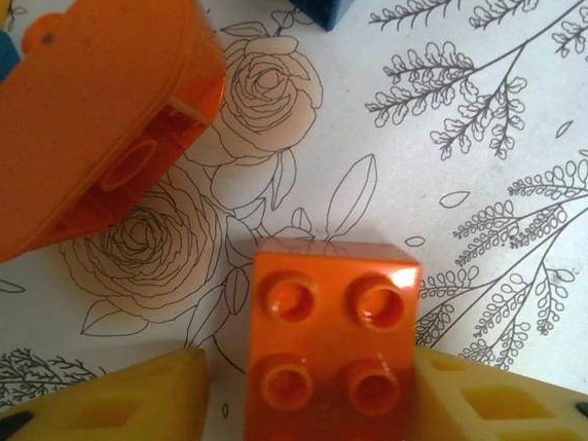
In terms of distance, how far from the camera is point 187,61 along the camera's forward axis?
5.9 cm

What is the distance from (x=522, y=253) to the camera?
0.306 feet

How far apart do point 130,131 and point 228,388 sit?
0.216 ft

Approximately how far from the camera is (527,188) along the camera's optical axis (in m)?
0.091

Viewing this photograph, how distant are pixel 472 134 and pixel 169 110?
6.5 cm

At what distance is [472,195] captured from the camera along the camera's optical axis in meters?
0.092

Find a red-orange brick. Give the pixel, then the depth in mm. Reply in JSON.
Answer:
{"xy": [333, 352], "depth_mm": 76}

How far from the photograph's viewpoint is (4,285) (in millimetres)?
93

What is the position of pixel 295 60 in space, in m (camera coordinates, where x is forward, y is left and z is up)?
(0.088, 0.000, 0.035)

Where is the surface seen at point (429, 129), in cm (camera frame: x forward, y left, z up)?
(9.0, -3.0, 2.1)

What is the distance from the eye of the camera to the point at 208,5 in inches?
3.42

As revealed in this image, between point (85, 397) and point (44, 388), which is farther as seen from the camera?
point (44, 388)

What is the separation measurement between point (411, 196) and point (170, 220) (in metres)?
0.056

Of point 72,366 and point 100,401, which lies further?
point 72,366

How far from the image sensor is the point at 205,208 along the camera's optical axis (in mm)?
92

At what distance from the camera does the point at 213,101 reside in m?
0.085

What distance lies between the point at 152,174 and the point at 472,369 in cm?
7.5

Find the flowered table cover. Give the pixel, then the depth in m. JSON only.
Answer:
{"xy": [495, 125], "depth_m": 0.090}
